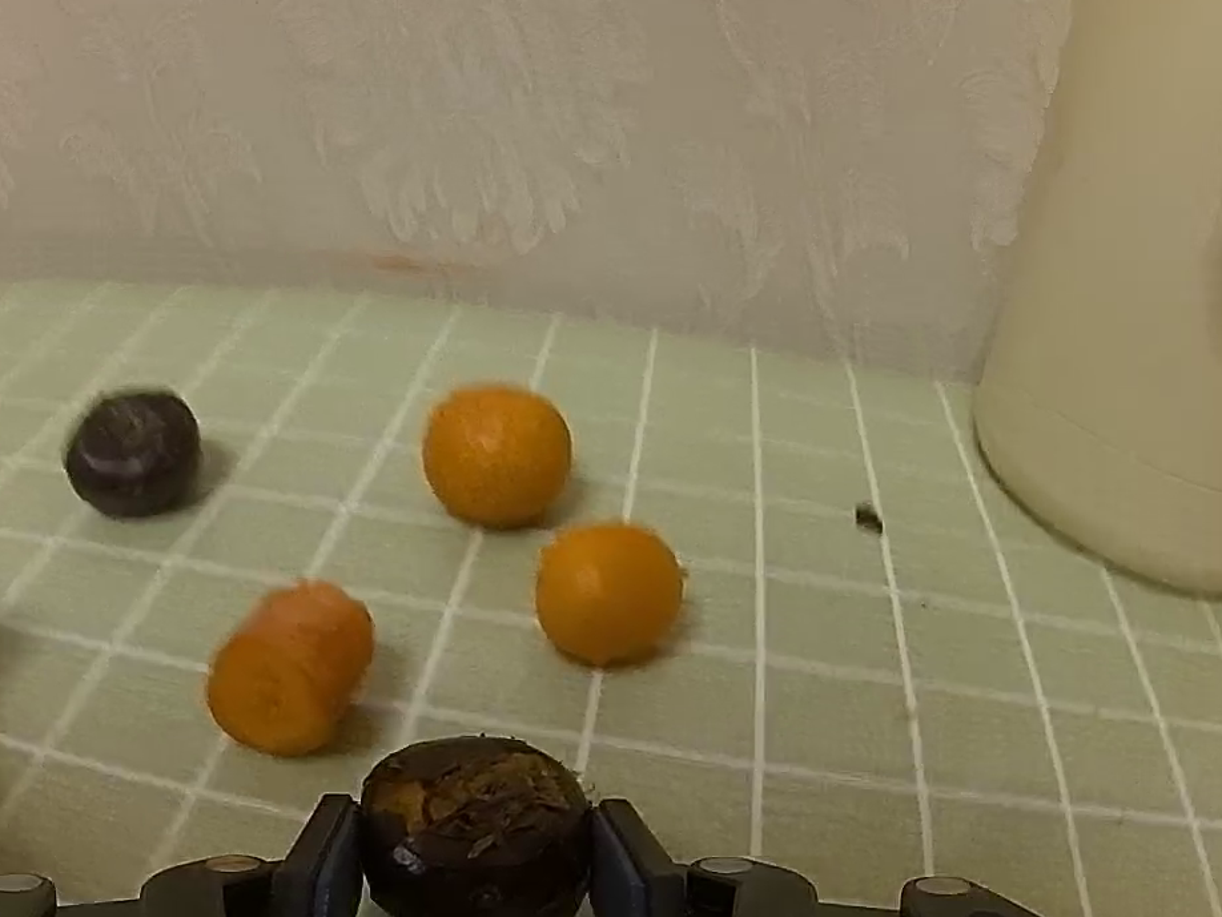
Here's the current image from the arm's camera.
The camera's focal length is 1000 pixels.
Input: In a list sorted by increasing x-coordinate, would an object exactly at the image centre come before or after the carrot stub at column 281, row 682?
Output: after
Input: In 'from the camera, the dark round fruit at column 474, row 831 is on the ___ of the carrot stub', which option is correct, right or left?
Output: right
Input: If the dark round fruit at column 474, row 831 is ranked as more distant from the camera than the carrot stub, is that ranking correct or wrong?
Output: wrong
Input: Which of the carrot stub or the dark round fruit at column 474, row 831 could the wrist camera touch with a longer straight move?
Output: the carrot stub
